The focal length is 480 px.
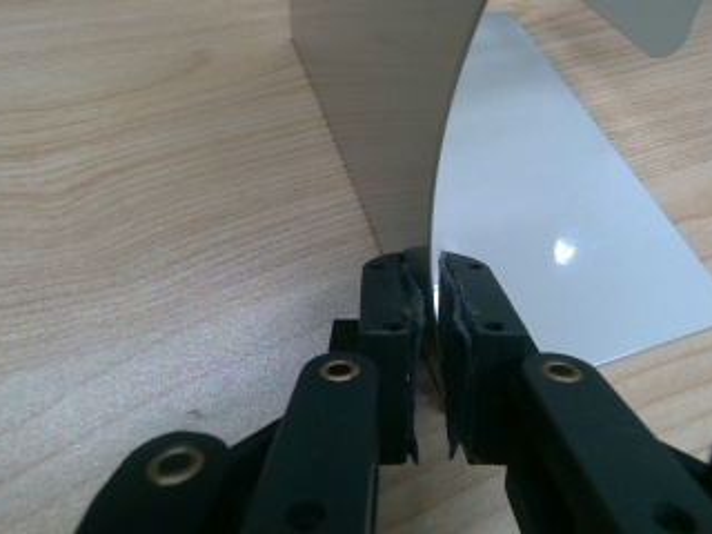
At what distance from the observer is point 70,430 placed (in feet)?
0.318

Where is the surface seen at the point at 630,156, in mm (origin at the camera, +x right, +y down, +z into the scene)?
(88, -35, 151)

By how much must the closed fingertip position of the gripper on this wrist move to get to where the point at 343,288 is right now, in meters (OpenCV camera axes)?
(-0.017, -0.003, 0.005)

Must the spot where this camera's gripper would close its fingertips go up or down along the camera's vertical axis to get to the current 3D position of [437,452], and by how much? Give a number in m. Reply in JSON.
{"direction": "down", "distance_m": 0.031}

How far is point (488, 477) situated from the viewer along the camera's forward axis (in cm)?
9.7

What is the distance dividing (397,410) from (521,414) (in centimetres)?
1.8

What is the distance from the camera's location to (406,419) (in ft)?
0.239

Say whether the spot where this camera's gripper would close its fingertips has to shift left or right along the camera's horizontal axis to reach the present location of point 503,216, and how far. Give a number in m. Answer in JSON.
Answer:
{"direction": "right", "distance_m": 0.027}

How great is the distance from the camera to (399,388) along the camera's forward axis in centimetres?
7.3

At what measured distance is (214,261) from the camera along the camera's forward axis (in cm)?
11.9

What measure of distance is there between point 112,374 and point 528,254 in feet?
0.338

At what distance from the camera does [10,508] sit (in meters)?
0.089

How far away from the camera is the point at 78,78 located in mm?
148

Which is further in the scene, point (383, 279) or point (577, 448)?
point (383, 279)

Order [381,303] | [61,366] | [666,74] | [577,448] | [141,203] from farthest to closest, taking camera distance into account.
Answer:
[666,74], [141,203], [61,366], [381,303], [577,448]

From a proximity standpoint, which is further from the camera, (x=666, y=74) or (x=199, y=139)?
(x=666, y=74)

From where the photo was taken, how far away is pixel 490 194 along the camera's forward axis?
0.137 m

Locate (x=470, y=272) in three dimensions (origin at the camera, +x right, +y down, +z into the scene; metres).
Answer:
(0.021, 0.001, 0.089)

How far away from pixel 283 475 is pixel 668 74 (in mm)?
200

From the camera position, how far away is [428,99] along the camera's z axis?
7.5 cm

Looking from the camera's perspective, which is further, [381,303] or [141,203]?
[141,203]

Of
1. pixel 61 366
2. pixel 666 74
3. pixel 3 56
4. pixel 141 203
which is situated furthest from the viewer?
pixel 666 74

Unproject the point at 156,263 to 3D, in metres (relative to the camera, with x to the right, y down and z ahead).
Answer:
(-0.048, -0.001, 0.118)

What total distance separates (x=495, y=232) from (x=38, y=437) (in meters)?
0.112

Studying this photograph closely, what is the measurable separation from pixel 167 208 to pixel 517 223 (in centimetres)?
9.3

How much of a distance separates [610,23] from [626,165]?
78 millimetres

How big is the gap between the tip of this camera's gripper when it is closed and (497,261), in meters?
0.022
